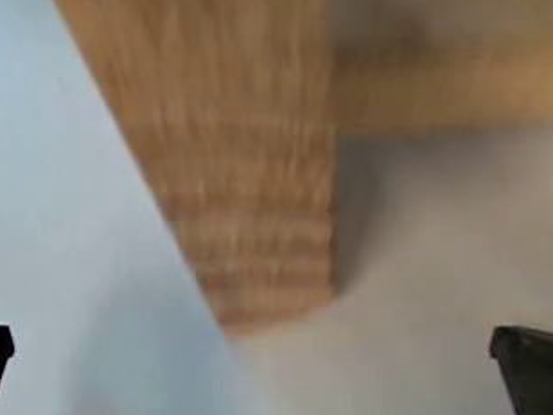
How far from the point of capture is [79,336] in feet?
0.389

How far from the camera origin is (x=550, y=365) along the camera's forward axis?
7.9 cm

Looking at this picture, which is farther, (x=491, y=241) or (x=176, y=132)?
(x=491, y=241)

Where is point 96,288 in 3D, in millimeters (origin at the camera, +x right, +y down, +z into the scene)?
(-42, 19, 125)

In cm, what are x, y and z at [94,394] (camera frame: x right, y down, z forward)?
(-3.9, 3.9, 11.1)

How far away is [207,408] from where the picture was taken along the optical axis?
0.356 ft

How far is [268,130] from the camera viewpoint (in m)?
0.079

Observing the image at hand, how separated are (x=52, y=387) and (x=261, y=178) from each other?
0.068 m

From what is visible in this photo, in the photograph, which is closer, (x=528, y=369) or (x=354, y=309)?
(x=528, y=369)

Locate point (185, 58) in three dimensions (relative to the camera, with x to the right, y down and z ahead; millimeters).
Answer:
(-11, -17, 70)

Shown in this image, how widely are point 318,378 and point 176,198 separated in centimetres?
5.1

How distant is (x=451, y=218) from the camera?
0.133 meters

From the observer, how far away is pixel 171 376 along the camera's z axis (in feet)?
0.370

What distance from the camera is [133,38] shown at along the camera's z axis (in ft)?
0.221

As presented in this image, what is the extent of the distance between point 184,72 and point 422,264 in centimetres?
7.7

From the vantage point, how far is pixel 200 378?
0.112 m

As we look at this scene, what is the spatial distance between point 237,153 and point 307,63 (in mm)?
17

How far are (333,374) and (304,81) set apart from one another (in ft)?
0.212

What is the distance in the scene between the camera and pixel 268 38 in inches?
2.72

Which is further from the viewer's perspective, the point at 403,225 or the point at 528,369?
the point at 403,225
